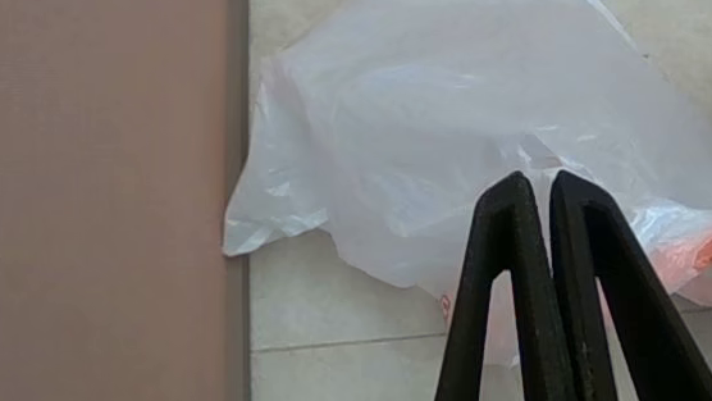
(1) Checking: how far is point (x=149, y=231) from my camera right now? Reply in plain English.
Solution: By my estimate, point (x=149, y=231) is 52.3 centimeters from the camera.
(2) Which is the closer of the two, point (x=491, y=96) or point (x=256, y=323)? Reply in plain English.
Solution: Point (x=491, y=96) and point (x=256, y=323) differ in depth, and the closer of them is point (x=491, y=96).
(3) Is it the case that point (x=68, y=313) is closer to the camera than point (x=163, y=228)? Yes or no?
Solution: Yes.
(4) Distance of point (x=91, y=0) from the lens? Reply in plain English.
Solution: Point (x=91, y=0) lies at roughly 51.6 centimeters from the camera.
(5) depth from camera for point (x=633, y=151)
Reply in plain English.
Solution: Point (x=633, y=151) is at a depth of 49.8 centimeters.
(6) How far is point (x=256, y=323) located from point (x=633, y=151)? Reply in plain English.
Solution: The segment joining point (x=256, y=323) and point (x=633, y=151) has a length of 33.4 centimeters.
